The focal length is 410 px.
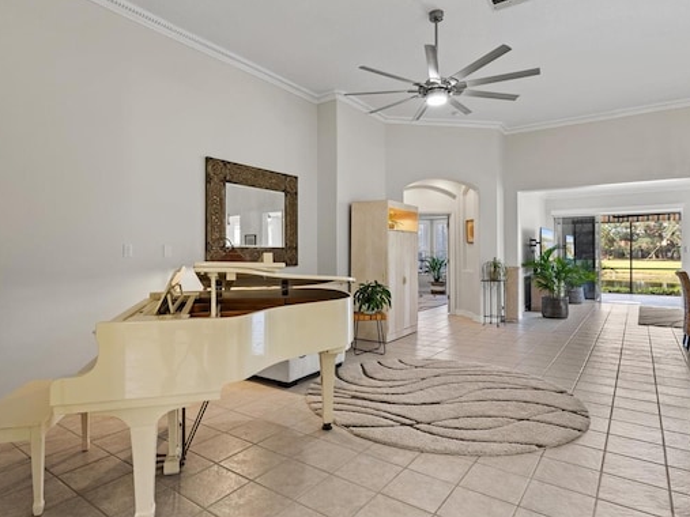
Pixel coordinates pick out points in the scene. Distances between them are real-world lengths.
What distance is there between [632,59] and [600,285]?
24.9 feet

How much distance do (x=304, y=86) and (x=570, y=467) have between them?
5477 millimetres

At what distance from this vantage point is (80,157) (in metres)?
3.63

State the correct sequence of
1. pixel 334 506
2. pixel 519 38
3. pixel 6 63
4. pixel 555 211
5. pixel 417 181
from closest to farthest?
pixel 334 506 < pixel 6 63 < pixel 519 38 < pixel 417 181 < pixel 555 211

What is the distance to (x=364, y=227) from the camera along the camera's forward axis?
6288mm

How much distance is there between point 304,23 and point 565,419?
4.48 meters

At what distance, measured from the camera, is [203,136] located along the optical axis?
4718mm

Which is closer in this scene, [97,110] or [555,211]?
[97,110]

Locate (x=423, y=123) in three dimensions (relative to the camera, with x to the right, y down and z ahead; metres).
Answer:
(1.43, -2.46, 7.44)

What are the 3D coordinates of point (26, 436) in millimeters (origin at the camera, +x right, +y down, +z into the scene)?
(-1593, 887, 2042)

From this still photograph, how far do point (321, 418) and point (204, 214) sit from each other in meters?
2.68

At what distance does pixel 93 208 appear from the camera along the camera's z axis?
371cm

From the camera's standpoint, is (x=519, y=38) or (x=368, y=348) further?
(x=368, y=348)

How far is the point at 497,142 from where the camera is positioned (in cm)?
772

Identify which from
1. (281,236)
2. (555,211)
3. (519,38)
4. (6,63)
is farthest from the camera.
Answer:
(555,211)

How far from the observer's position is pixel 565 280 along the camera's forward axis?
819cm

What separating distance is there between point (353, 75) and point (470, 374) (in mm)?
4127

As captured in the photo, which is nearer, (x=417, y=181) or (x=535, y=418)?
(x=535, y=418)

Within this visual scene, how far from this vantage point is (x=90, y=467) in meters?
2.56

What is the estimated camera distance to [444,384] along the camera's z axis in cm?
410

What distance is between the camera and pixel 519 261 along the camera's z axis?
8.07 meters

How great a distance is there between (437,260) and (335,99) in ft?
26.5

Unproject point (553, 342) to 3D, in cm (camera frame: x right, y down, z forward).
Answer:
(305, 122, 610)
